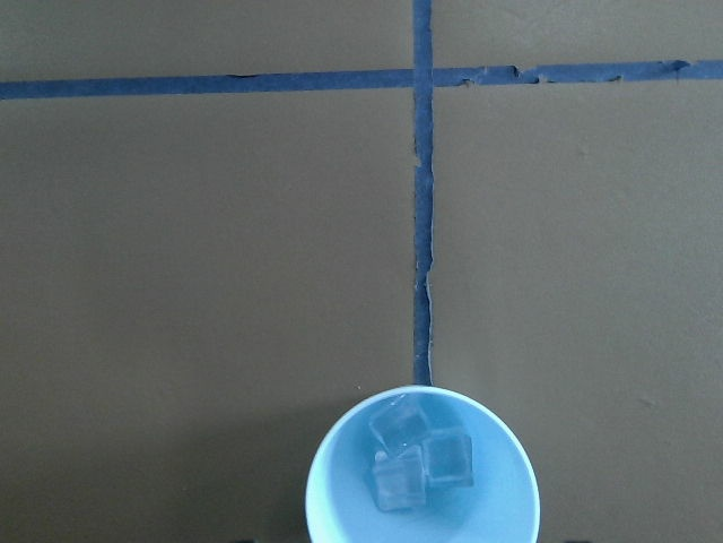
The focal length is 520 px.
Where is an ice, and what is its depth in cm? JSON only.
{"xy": [398, 475], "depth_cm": 24.6}
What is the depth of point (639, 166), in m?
0.259
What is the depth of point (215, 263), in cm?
27.2
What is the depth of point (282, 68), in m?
0.278
